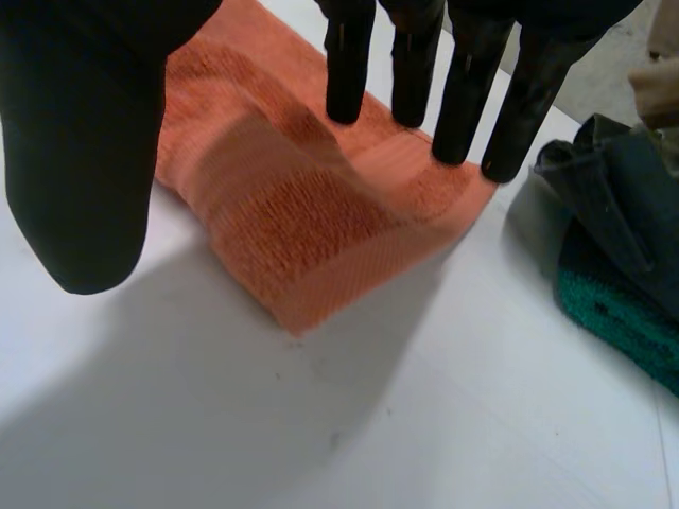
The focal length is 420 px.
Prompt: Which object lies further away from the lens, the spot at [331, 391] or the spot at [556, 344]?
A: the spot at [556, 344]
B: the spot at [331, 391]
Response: A: the spot at [556, 344]

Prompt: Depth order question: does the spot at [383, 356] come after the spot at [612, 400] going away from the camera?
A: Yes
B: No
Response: B: No

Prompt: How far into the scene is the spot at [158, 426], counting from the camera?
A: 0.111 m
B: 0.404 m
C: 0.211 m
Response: A: 0.111 m

